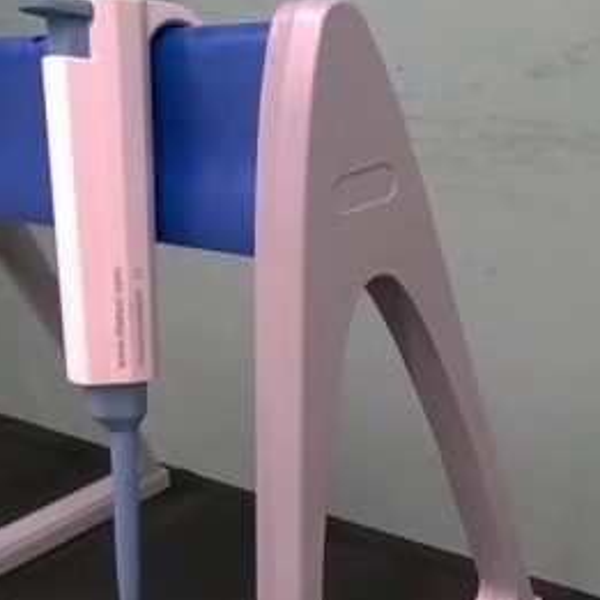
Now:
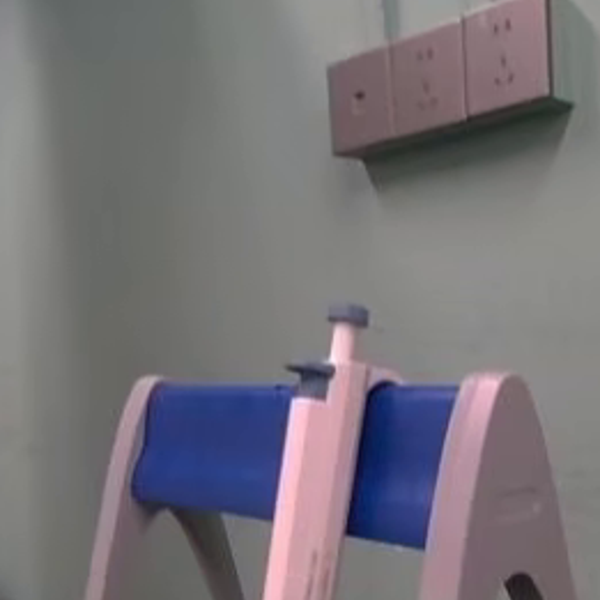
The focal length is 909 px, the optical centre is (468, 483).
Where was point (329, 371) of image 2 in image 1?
[86, 11]
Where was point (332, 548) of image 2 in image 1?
[139, 261]
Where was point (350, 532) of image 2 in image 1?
[160, 237]
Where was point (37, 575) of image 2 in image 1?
out of view
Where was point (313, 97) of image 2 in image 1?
out of view
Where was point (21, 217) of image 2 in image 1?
out of view
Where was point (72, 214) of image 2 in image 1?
out of view
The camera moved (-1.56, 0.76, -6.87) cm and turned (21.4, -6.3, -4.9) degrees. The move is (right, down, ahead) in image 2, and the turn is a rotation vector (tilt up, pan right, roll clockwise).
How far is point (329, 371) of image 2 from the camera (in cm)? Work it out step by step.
Match in image 1: (86, 11)
Lens distortion: too large to triangulate
Depth ≈ 37.8 cm
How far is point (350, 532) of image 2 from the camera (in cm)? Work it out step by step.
Match in image 1: (160, 237)
Lens distortion: small
With the camera's turn undone = (160, 237) rotated by (-21.4, 6.3, 4.9) degrees = (283, 565)
Disparity in x = 283 - 350 = -67 px
Pixels from centre = 283 - 468 = -185 px
Depth = (focal length · move right - pixels from centre · move ahead) / disparity = (909 · (-1.56) - (-185) · (-6.87)) / (-67) = (-1418.04 - 1270.95) / (-67) = -2688.99 / (-67) = 40.1 cm
